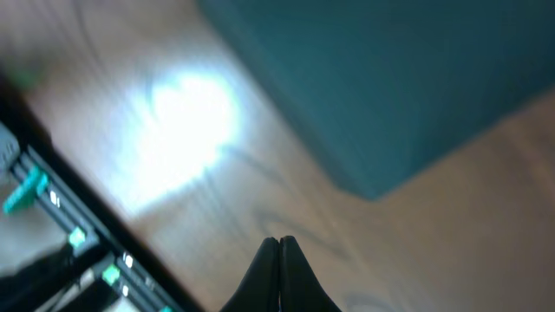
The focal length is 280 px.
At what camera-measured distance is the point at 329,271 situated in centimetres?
31.4

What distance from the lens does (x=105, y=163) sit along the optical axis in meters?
0.340

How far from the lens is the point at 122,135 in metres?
0.325

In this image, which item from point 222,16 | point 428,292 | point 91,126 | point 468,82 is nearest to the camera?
point 468,82

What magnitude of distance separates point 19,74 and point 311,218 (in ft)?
1.261

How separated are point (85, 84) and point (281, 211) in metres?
0.265

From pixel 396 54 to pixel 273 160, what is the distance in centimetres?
15.3

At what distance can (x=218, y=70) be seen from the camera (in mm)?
283

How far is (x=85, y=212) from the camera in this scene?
0.346 m

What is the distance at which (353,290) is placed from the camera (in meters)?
0.314

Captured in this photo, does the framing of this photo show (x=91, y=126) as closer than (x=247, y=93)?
No

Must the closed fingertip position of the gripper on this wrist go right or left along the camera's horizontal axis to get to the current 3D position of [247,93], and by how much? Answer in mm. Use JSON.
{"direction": "left", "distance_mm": 27}

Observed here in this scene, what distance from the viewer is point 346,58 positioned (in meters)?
0.256

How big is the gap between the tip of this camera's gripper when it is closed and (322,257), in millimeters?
237

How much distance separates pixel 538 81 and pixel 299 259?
27.6cm

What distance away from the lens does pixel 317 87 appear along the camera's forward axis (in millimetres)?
267

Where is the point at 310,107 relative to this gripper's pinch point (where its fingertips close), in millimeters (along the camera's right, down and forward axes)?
(35, -80, 179)

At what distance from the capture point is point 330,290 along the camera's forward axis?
32.0 centimetres

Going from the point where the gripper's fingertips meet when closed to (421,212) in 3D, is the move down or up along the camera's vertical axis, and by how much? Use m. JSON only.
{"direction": "down", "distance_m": 0.022}

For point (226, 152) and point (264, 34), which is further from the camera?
point (226, 152)

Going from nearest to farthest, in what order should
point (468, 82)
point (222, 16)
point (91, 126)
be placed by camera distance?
point (468, 82) → point (222, 16) → point (91, 126)

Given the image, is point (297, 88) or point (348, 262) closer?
point (297, 88)

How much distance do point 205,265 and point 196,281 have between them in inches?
1.12

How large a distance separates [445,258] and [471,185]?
0.081 m

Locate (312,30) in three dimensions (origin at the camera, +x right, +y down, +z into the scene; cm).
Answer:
(3.4, -11.3, 25.5)

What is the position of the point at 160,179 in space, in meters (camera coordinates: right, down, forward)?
(-0.134, 0.029, 0.329)

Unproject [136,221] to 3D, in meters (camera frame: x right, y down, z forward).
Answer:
(-0.174, 0.084, 0.352)
